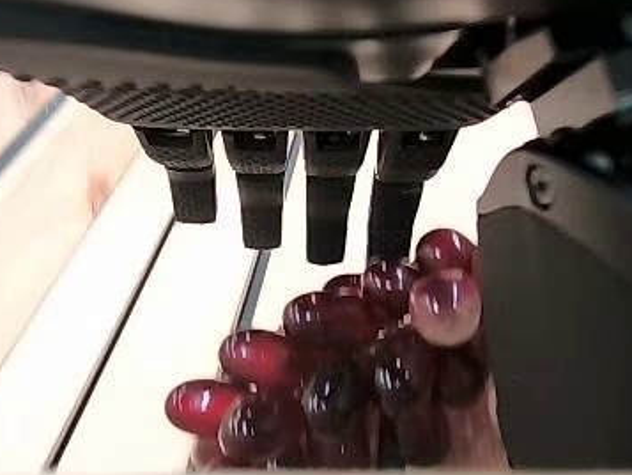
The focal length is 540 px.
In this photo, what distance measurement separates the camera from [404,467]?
15.2cm

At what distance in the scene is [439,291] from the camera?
160 millimetres

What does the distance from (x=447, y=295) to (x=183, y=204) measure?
3.15 inches

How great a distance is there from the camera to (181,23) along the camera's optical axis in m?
0.06

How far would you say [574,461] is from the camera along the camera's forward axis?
73 mm

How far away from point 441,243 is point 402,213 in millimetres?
35

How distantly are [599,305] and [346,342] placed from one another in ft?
0.39

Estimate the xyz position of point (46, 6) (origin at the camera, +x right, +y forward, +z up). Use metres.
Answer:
(-0.026, 0.054, 0.023)

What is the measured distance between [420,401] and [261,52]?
0.12m

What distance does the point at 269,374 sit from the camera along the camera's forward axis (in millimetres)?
174

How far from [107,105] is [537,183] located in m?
0.06

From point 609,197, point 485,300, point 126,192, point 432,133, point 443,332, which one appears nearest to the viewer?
point 609,197

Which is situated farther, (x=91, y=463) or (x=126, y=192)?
(x=126, y=192)

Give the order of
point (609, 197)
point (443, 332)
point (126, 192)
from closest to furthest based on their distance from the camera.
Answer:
point (609, 197) → point (443, 332) → point (126, 192)

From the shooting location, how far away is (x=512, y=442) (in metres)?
0.09

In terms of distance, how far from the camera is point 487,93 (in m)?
0.07

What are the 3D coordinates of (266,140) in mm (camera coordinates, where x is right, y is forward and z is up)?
(-11, 124, 22)

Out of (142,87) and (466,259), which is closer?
(142,87)

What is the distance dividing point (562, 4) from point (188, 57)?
38mm

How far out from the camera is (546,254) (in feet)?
0.22

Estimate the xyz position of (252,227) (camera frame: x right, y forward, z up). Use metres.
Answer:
(-0.017, 0.145, 0.003)

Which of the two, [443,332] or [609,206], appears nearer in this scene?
[609,206]

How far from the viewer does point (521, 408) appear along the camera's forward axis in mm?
80
